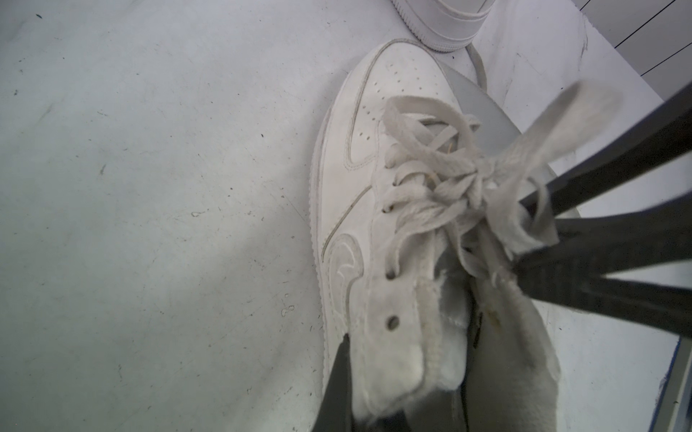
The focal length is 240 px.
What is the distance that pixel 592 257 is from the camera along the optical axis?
0.060 meters

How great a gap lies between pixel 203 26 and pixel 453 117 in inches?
8.02

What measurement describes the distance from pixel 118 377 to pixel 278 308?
3.24 inches

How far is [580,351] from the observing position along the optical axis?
0.656 feet

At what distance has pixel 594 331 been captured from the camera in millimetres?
209

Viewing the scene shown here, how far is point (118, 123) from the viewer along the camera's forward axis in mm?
155

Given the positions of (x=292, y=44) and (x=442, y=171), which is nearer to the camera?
(x=442, y=171)

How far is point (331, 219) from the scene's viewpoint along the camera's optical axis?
0.117 meters

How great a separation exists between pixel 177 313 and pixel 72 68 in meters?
0.163

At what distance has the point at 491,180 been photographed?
0.072m

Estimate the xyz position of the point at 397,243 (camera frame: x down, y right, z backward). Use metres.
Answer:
(0.008, 0.013, -0.072)

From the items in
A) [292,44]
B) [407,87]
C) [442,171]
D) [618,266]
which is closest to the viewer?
[618,266]

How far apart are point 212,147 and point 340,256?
0.410 feet

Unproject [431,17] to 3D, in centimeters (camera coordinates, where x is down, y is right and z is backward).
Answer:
(-17.4, 7.2, -22.6)

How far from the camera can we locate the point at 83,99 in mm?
153

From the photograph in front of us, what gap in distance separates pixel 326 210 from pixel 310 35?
171mm

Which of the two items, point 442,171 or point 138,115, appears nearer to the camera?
point 442,171

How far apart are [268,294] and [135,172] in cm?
10.9

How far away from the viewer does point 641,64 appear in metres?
0.390

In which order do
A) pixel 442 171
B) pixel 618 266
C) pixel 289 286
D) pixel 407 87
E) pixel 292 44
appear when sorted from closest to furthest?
1. pixel 618 266
2. pixel 442 171
3. pixel 407 87
4. pixel 289 286
5. pixel 292 44

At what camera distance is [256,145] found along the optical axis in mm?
173

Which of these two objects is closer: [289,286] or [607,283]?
[607,283]

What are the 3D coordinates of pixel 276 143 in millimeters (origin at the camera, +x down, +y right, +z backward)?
(-50, -57, -178)
